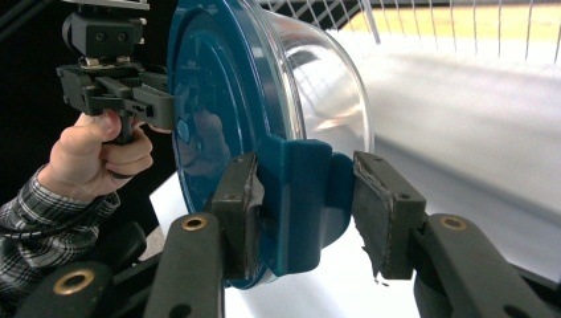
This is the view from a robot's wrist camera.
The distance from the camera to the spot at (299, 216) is 8.7 centimetres.
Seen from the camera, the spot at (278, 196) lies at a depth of 8.4 centimetres.
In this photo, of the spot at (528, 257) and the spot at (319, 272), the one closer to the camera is the spot at (528, 257).
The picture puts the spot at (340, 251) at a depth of 29.5 centimetres.
